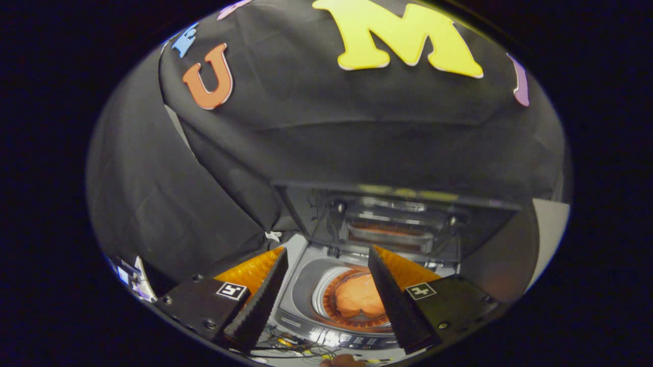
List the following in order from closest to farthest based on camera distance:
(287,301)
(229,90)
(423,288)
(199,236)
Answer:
(423,288) → (287,301) → (229,90) → (199,236)

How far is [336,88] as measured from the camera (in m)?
0.35

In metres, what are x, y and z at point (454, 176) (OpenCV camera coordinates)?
(0.470, -0.039, 0.497)

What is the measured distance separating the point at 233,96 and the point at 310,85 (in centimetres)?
30.2

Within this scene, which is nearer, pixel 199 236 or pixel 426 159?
pixel 426 159

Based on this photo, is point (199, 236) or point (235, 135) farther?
point (199, 236)

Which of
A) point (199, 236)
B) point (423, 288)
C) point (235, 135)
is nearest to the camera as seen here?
point (423, 288)

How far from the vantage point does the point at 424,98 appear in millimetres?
306

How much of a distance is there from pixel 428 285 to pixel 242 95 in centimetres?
65.4

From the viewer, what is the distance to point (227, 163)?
72.8 centimetres

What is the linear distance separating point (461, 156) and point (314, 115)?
1.660 feet

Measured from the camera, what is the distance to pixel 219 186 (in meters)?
0.76

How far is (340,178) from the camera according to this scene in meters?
0.66

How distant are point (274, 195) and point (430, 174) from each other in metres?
0.83

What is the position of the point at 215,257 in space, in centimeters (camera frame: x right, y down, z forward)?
(-81.8, 58.5, 82.8)

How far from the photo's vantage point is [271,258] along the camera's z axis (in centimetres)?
11.9

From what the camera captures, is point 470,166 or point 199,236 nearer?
point 470,166

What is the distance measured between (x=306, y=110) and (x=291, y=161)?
0.26 meters

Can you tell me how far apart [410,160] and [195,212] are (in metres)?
1.06

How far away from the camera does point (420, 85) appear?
0.28 meters

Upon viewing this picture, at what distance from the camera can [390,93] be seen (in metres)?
0.33

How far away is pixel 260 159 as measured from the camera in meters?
0.66

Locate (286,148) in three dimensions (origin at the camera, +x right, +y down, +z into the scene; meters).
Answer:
(-0.165, -0.159, 0.585)
